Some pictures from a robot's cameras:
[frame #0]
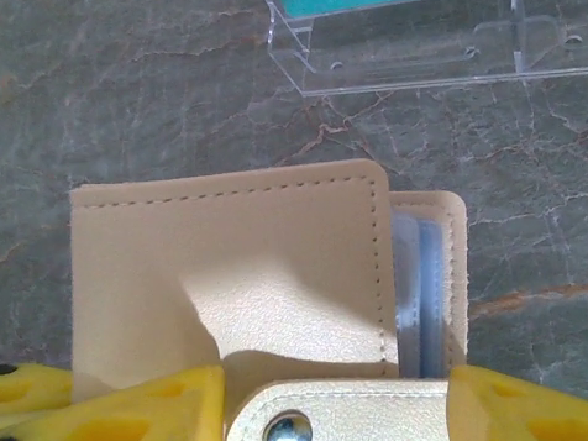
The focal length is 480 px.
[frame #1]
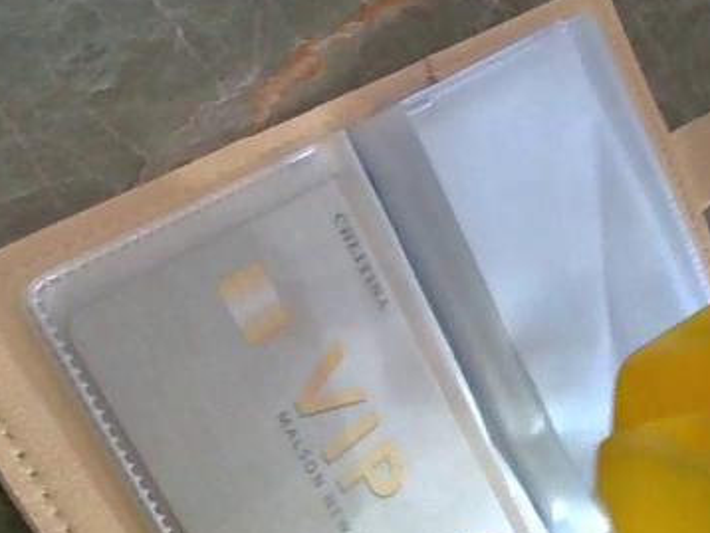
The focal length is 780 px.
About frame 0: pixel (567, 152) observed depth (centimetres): 16.5
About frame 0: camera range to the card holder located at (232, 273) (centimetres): 9.2
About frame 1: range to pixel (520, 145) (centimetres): 16.1
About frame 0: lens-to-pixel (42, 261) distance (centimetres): 30.3
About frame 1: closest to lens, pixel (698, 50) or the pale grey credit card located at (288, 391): pale grey credit card located at (288, 391)
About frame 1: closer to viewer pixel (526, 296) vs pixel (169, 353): pixel (169, 353)
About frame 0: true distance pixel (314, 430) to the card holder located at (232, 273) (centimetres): 3.2
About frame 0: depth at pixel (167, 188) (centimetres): 9.2
